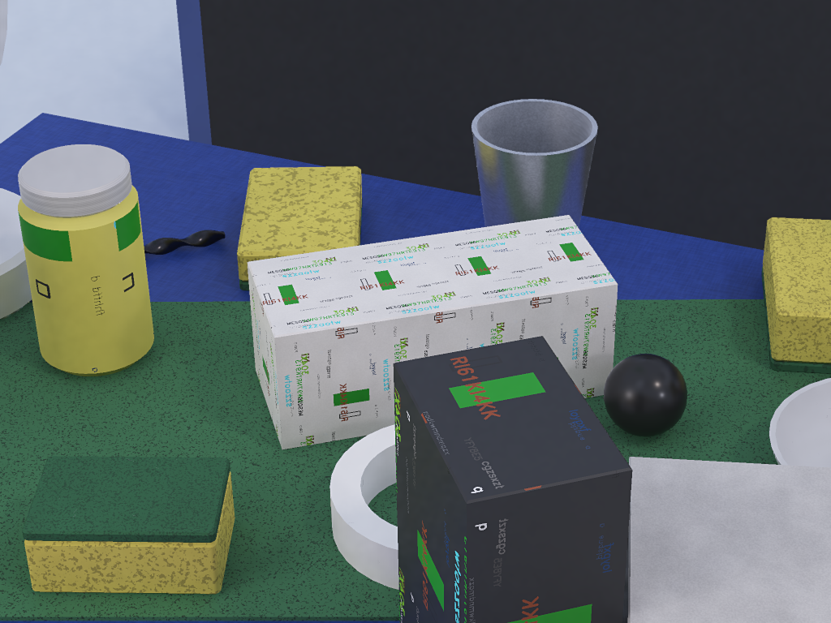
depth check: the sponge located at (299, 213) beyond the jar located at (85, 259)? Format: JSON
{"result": true}

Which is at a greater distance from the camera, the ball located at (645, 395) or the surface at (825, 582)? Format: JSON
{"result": "ball located at (645, 395)"}

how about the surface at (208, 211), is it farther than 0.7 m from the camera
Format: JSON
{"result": true}

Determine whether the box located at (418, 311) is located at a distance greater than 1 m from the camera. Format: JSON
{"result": false}

